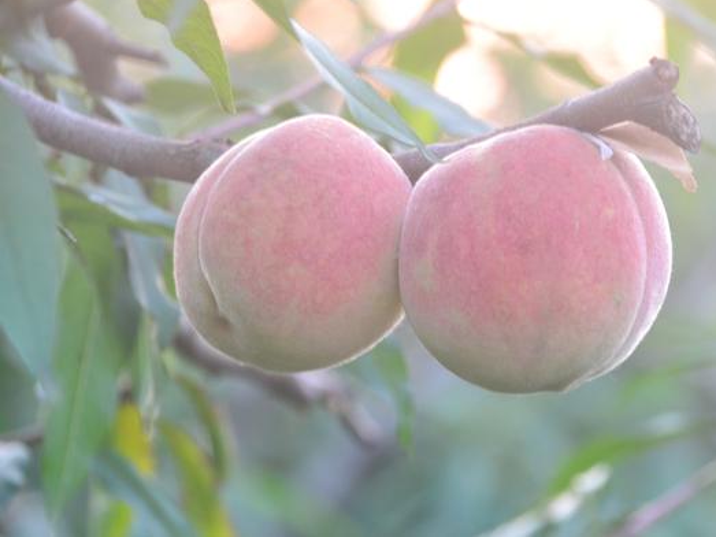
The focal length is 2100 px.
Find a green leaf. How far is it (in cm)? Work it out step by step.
Position in the image: (78, 388)
Edges: (56, 511), (84, 270)
Span in pixels = sqrt((84 - 56)^2 + (511 - 270)^2) = 243 px
Actual span: about 8.5 cm
Depth = focal length * actual span / span in pixels = 2100 * 8.5 / 243 = 73.5 cm
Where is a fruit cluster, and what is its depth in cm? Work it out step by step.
Position in the image: (429, 251)
Edges: (174, 243), (671, 263)
Span in pixels = sqrt((671 - 174)^2 + (263 - 243)^2) = 497 px
Actual span: about 12.4 cm
Depth = focal length * actual span / span in pixels = 2100 * 12.4 / 497 = 52.4 cm
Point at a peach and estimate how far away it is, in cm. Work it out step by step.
Position in the image: (534, 259)
Edges: (405, 308), (663, 213)
Span in pixels = sqrt((663 - 405)^2 + (308 - 213)^2) = 275 px
Actual span: about 6.8 cm
Depth = focal length * actual span / span in pixels = 2100 * 6.8 / 275 = 51.9 cm
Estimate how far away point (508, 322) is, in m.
0.517
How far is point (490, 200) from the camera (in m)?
0.520
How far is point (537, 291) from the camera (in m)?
0.515
